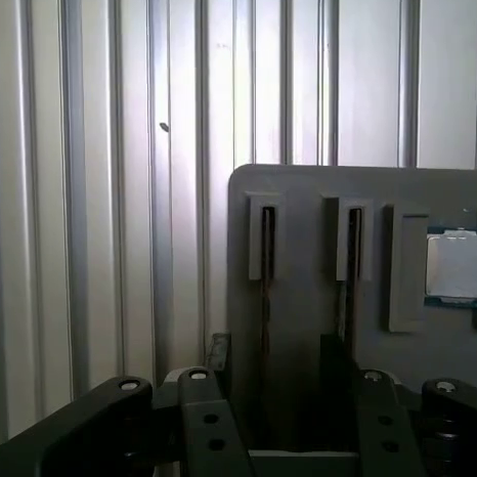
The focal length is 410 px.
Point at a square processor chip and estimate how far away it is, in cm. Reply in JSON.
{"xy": [464, 256], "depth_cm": 18.4}
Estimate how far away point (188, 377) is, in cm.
11.2
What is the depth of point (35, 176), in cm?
18.8
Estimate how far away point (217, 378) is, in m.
0.113
